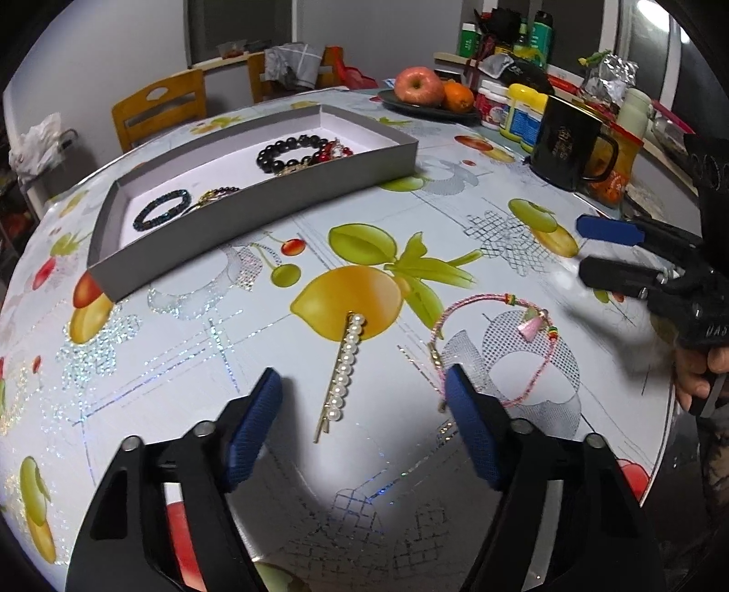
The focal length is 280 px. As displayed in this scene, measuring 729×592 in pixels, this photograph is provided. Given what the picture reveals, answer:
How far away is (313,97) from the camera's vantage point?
1.662 ft

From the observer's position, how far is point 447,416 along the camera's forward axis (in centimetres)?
11.6

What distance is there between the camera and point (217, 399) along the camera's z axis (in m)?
0.116

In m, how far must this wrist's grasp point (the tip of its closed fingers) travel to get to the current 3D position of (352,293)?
0.049

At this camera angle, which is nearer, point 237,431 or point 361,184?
point 237,431

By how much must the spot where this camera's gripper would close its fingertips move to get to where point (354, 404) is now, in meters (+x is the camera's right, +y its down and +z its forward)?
(-0.005, 0.011, -0.011)

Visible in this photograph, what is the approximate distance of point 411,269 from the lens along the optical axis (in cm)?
17.3

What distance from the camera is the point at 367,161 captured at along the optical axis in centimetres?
21.1

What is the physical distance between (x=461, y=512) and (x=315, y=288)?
0.140 metres

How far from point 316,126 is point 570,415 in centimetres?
42.0

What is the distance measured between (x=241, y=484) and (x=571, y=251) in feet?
0.943

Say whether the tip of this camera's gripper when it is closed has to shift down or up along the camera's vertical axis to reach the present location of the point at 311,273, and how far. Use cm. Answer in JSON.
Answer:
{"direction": "up", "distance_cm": 5.1}

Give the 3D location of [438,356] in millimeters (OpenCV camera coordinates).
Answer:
(37, 28, 136)

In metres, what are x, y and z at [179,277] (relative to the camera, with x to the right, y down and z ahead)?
(-0.129, -0.016, 0.163)

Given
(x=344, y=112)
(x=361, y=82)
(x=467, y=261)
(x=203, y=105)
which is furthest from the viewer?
(x=361, y=82)

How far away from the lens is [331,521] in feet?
0.283

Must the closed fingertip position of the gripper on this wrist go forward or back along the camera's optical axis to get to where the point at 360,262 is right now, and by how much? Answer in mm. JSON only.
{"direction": "forward", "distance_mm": 45}

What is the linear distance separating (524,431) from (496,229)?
180mm

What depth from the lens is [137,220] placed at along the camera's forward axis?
19.8 centimetres

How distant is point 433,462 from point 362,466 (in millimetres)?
30

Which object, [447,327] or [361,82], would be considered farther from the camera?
[361,82]

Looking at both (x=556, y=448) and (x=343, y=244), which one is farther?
(x=343, y=244)

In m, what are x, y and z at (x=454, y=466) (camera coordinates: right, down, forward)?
(0.039, 0.071, 0.101)

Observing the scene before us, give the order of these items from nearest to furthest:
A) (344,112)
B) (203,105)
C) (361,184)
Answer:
1. (361,184)
2. (344,112)
3. (203,105)

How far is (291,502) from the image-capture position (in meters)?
0.090

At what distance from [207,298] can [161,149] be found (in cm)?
43.5

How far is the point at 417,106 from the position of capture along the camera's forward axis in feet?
1.252
